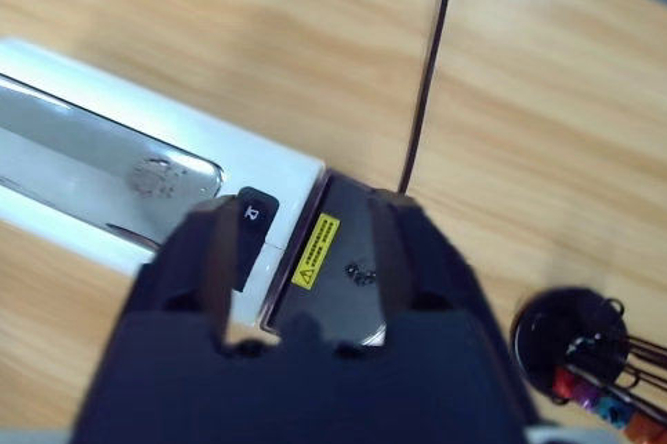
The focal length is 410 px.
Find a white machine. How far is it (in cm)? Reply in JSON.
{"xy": [53, 144], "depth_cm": 19.6}
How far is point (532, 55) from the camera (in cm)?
40.9
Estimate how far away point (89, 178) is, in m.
0.195
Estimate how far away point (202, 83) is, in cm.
41.9
